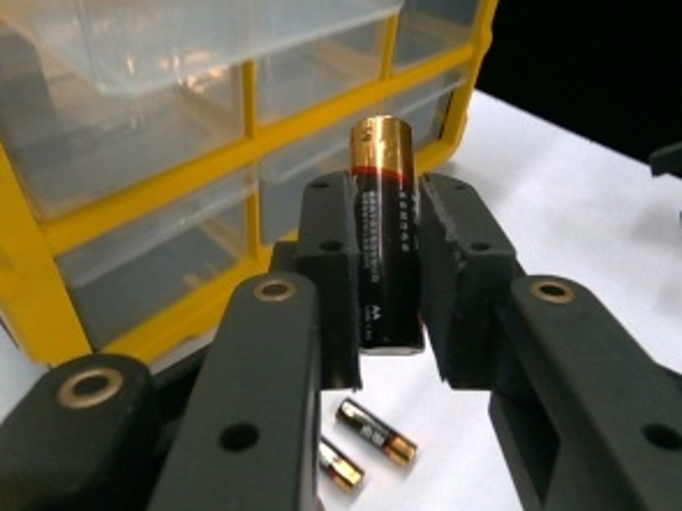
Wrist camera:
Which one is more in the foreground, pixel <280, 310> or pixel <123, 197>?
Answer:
Pixel <280, 310>.
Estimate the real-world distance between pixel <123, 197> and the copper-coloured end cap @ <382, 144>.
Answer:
150 mm.
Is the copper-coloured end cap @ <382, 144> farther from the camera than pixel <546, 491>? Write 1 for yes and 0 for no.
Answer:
1
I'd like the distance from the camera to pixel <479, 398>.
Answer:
313 mm.
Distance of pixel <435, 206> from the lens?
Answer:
102 mm.
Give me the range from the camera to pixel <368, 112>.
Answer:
352 mm.
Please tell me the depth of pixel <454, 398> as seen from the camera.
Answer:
311 mm.
